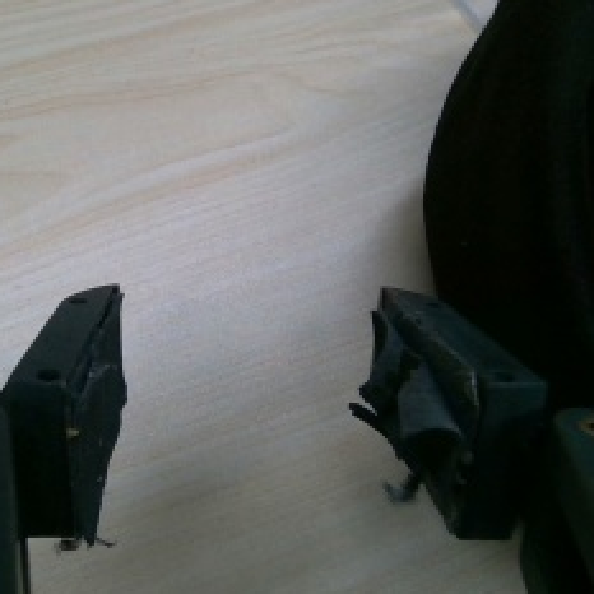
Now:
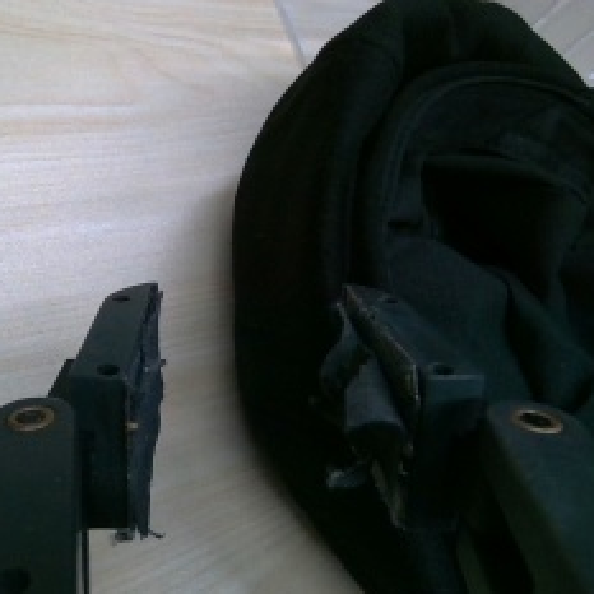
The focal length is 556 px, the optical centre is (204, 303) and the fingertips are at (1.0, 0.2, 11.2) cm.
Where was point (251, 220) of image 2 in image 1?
[448, 226]
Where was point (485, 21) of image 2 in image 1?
out of view
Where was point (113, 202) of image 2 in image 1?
[283, 239]
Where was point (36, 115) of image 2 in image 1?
[191, 169]
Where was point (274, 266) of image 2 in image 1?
[490, 278]
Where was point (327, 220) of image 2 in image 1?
[556, 208]
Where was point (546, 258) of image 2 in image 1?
out of view
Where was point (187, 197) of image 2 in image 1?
[366, 215]
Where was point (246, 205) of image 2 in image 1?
[438, 209]
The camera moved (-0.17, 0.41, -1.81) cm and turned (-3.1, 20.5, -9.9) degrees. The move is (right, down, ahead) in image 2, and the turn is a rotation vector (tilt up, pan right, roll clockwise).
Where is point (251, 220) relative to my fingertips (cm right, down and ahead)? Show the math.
In image 1: (448, 226)
Lens distortion: small
Without the rotation = (448, 226) rotated by (3.1, -20.5, 9.9) degrees = (248, 226)
Disparity in y = 226 - 220 = 6 px, too small to triangulate
Depth ≈ 16.8 cm
Right of the camera = (x - centre x) × depth / focal length = (251 - 204) × 16.8 / 556 = 1.4 cm
Down from the camera = (y - centre y) × depth / focal length = (220 - 303) × 16.8 / 556 = -2.5 cm
Offset = (right, down, depth) - fingertips = (1.4, -2.5, 16.8) - (1.0, 0.2, 11.2) = (0.4, -2.7, 5.6) cm
Between the fingers? no
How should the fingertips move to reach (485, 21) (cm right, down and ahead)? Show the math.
In image 1: out of view, so can't triangulate
Depth ≈ 19.2 cm
Right of the camera ≈ 9.8 cm
Down from the camera ≈ -9.9 cm
Offset = (right, down, depth) - fingertips = (9.8, -9.9, 19.2) - (1.0, 0.2, 11.2) = (8.8, -10.1, 8.0) cm
Between the fingers? no
